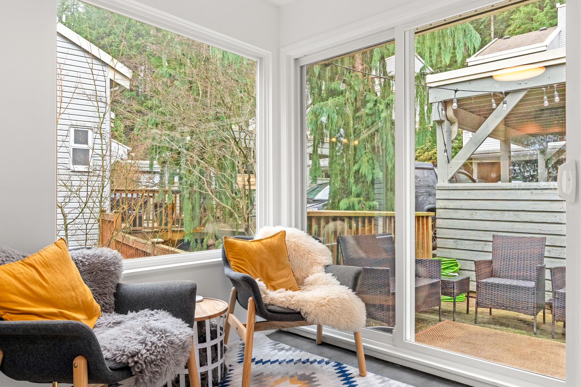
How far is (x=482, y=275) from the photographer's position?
246cm

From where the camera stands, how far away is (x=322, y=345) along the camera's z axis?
3.03 metres

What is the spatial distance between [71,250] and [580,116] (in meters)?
2.58

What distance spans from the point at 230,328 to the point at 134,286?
3.25 ft

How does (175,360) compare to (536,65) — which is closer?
(175,360)

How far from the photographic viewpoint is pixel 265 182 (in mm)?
3447

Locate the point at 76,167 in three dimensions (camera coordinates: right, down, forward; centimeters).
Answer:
(-118, -14, 247)

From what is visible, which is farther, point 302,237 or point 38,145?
point 302,237

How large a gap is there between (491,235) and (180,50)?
224cm

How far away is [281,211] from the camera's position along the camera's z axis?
341 centimetres

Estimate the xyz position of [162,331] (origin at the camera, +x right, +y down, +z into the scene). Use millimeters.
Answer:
(-502, 544, 1728)

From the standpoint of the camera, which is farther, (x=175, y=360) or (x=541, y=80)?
(x=541, y=80)

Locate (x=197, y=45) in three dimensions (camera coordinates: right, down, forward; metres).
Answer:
(-0.64, -1.01, 3.09)

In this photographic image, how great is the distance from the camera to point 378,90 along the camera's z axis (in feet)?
9.72

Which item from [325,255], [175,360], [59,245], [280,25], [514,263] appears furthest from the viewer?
[280,25]

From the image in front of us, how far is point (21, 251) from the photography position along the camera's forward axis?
6.94 feet

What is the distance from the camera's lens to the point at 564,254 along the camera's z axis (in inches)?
86.0

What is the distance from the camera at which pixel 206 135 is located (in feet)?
10.2

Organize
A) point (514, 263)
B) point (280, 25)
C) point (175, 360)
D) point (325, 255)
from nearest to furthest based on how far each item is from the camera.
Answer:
point (175, 360), point (514, 263), point (325, 255), point (280, 25)

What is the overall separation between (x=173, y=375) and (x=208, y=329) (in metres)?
0.55

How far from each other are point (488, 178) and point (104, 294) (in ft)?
6.80

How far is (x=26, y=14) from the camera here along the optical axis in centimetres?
217

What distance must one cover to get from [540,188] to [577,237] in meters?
0.30
